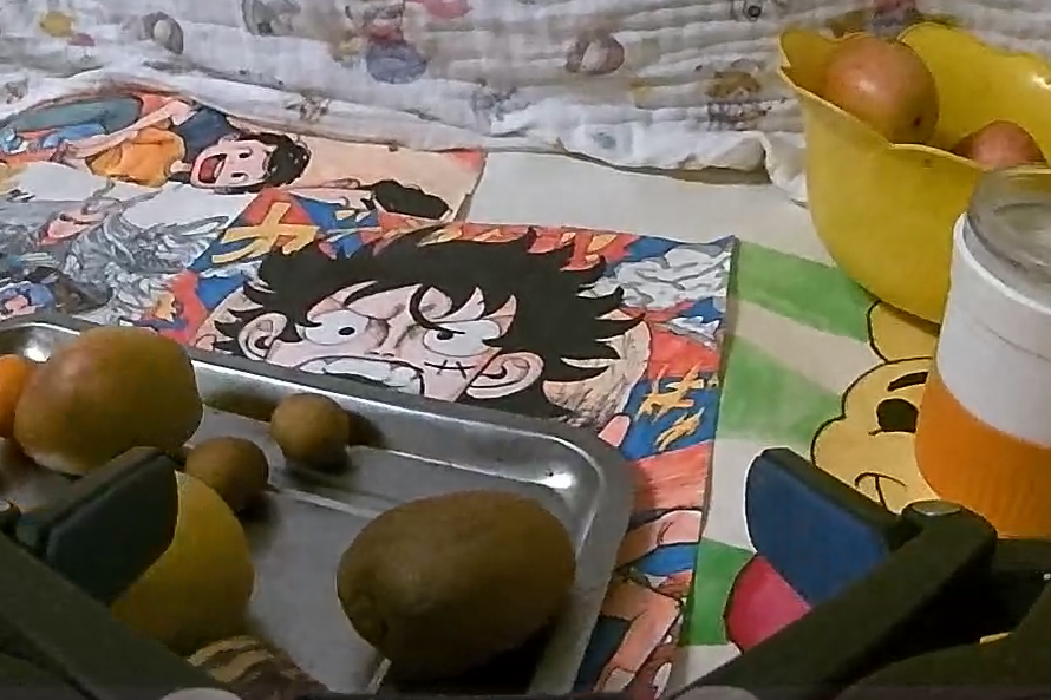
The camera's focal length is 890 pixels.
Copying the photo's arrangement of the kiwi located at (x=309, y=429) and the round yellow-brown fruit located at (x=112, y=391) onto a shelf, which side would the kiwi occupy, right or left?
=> Right.
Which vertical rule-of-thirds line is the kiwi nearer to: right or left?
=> Left.
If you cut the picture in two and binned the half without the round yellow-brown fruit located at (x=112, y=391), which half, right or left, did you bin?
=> Right.
